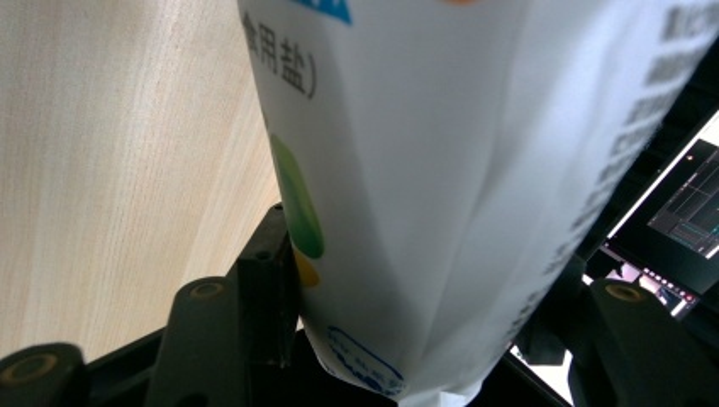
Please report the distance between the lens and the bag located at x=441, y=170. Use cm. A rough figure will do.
5 cm
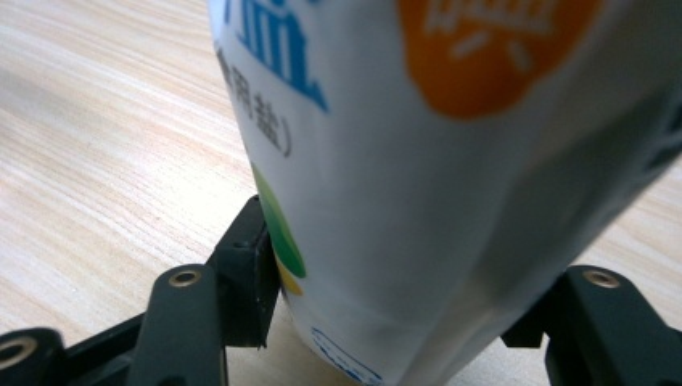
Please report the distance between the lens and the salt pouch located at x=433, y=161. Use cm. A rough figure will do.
4 cm
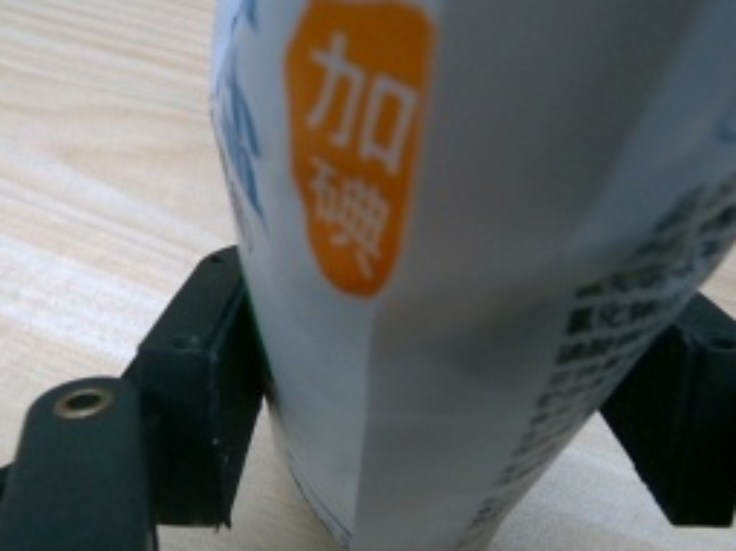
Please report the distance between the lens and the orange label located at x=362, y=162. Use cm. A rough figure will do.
4 cm
